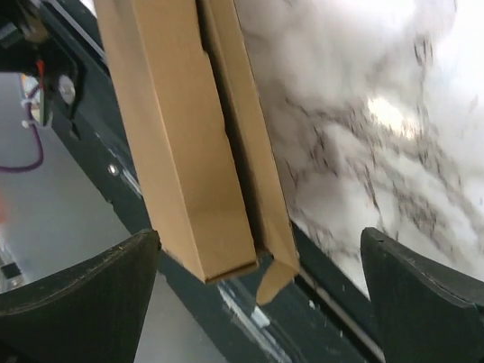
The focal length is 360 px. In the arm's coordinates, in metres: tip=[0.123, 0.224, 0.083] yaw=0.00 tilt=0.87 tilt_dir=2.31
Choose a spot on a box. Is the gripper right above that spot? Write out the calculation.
Box: pixel (177, 57)
Where the gripper would land: (341, 195)
Offset right in the image ≈ -0.047 m
Offset up in the image ≈ 0.074 m
Image right, in the arm's axes = (cos(yaw), sin(yaw)) = (cos(0.00), sin(0.00)) = (1.000, 0.000)
Image up, in the arm's axes = (-sin(yaw), cos(yaw)) = (0.000, 1.000)
Move = offset right * image right + offset up * image up = -0.047 * (1.000, 0.000) + 0.074 * (0.000, 1.000) = (-0.047, 0.074) m
Target = tip + move = (0.123, 0.224) + (-0.047, 0.074) = (0.076, 0.298) m
Distance to move = sqrt((-0.047)^2 + 0.074^2) = 0.088 m
Lined up (within 0.02 m)? 0.088 >= 0.02, so no
